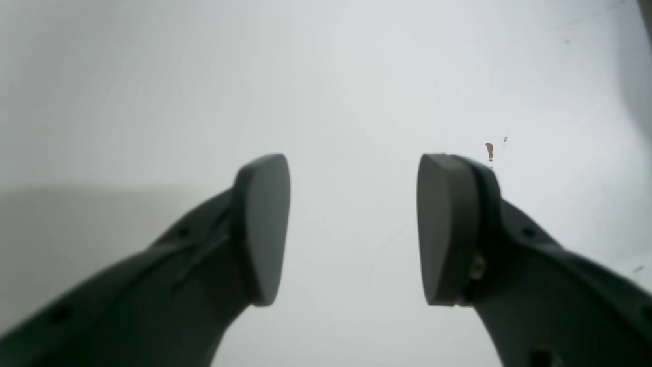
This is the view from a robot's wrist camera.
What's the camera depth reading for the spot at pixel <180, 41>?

7.1 inches

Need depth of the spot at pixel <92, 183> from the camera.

7.1 inches

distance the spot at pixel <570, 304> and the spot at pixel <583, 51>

7.5 inches

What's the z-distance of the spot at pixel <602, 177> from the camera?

7.5 inches

